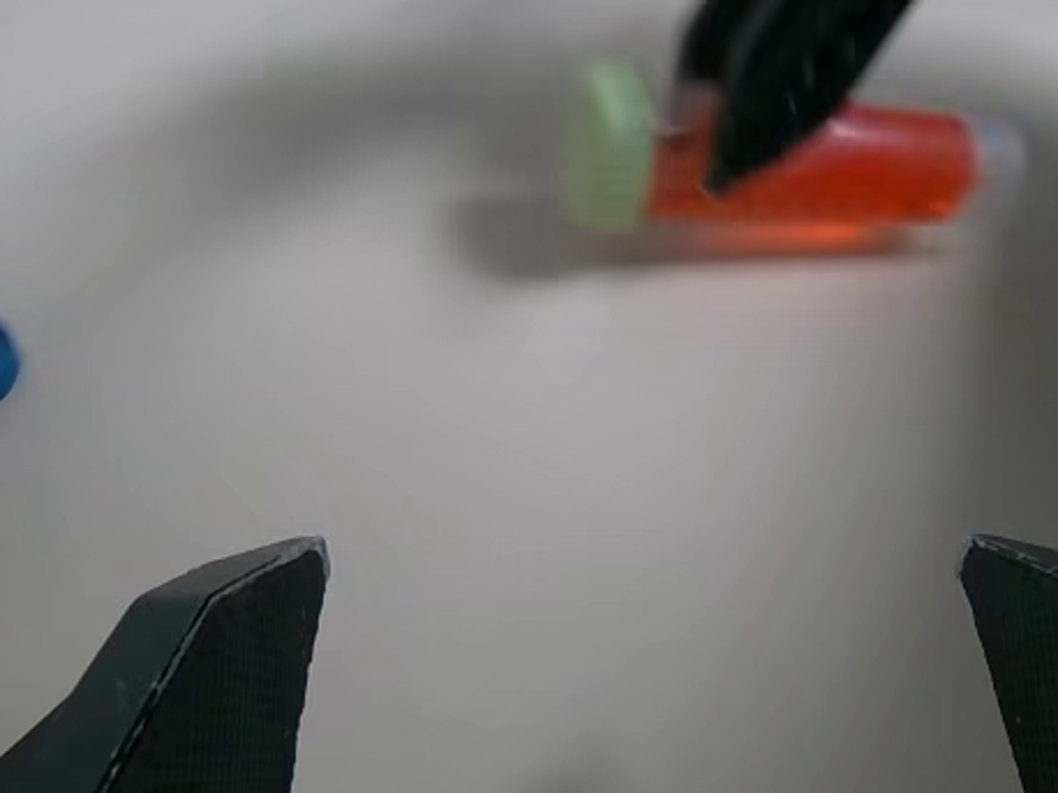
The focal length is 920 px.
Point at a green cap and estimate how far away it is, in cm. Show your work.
Position in the image: (613, 128)
Endpoints: (604, 230), (614, 61)
Size in pixels = √((614 − 604)² + (230 − 61)²) = 169 px
Physical size ≈ 3.9 cm
Distance = focal length × physical size / size in pixels = 920 × 3.9 / 169 = 21.2 cm
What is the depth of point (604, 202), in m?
0.212
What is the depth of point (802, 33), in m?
0.172
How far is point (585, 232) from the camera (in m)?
0.216
